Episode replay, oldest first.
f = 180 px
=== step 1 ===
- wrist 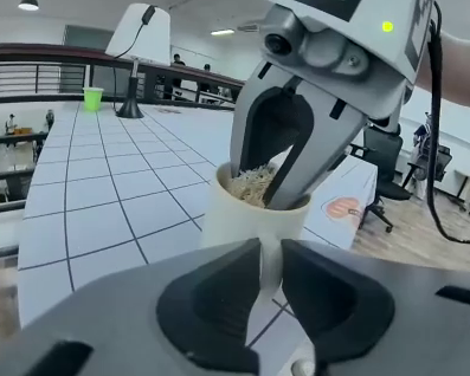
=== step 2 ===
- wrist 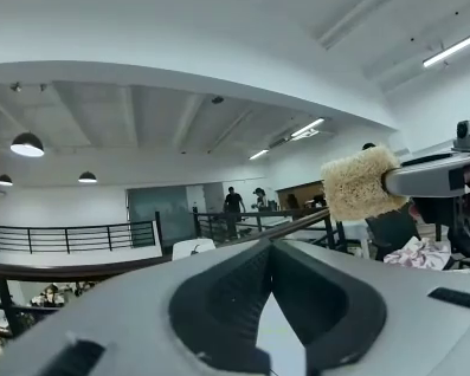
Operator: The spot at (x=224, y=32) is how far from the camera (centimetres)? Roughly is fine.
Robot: 123 cm
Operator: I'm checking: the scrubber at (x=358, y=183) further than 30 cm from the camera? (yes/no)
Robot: no
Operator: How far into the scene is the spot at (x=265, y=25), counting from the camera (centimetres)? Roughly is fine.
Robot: 146 cm
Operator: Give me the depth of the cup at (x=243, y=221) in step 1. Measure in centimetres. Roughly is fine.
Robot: 13 cm
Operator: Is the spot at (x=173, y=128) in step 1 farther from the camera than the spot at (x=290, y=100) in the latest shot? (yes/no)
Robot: no
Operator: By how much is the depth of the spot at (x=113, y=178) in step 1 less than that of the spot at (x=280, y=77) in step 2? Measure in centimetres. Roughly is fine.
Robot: 118 cm
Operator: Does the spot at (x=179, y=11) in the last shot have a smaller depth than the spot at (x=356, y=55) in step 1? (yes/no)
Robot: no
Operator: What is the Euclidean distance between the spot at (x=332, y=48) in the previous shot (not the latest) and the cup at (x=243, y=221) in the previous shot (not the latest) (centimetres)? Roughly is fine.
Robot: 12 cm
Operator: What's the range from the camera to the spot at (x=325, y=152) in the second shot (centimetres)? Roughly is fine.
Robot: 439 cm
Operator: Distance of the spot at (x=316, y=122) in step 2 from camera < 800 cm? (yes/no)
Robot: yes
